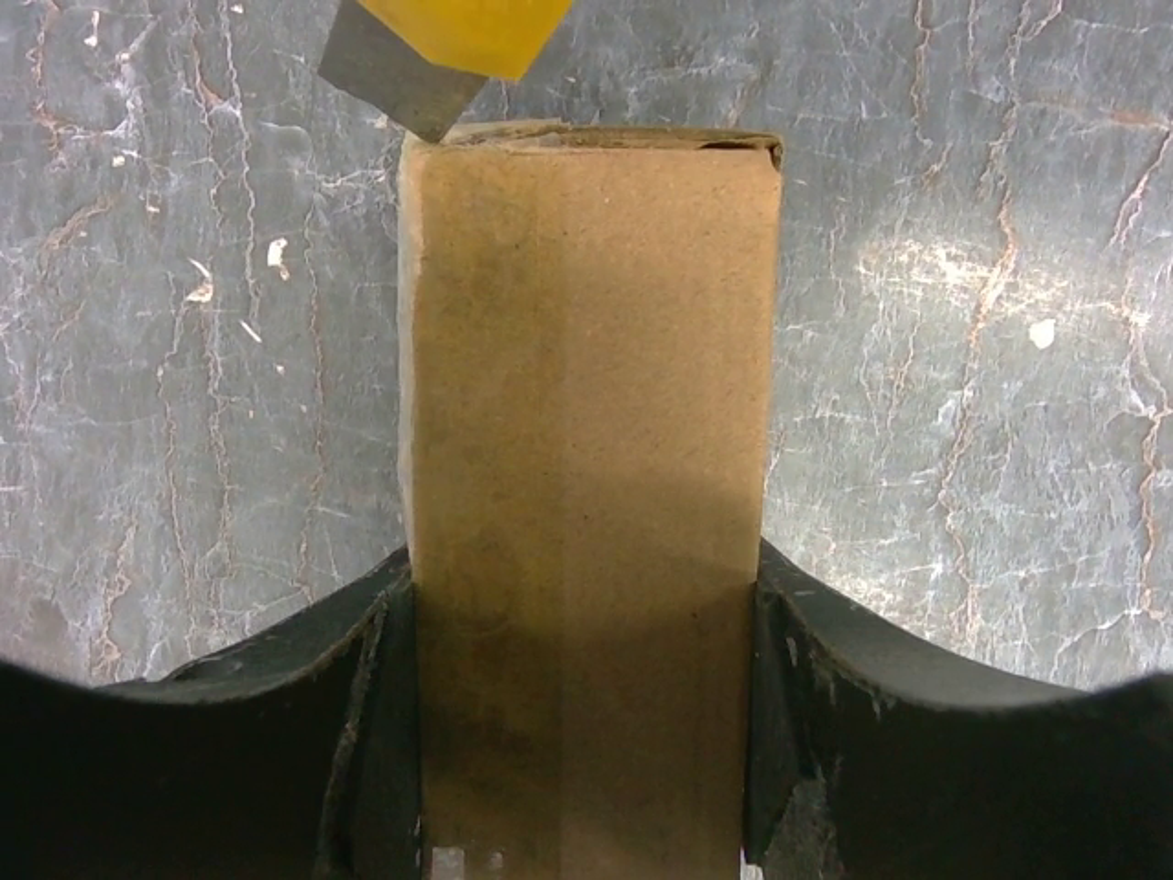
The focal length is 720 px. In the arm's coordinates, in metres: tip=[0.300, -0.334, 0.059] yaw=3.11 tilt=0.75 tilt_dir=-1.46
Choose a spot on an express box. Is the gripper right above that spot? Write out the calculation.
Express box: pixel (587, 422)
Where the gripper would land: (586, 535)
Offset right in the image: about 0.006 m
Offset up in the image: about 0.028 m
Image right, in the arm's axes = (cos(yaw), sin(yaw)) = (cos(3.11), sin(3.11)) = (-1.000, 0.032)
Image up, in the arm's axes = (-sin(yaw), cos(yaw)) = (-0.032, -1.000)
Move = offset right * image right + offset up * image up = 0.006 * (-1.000, 0.032) + 0.028 * (-0.032, -1.000) = (-0.007, -0.028) m
New position = tip + move = (0.300, -0.334) + (-0.007, -0.028) = (0.293, -0.362) m
Length of the move = sqrt((-0.007)^2 + (-0.028)^2) = 0.029 m
Lined up (within 0.02 m)? 0.029 >= 0.02, so no
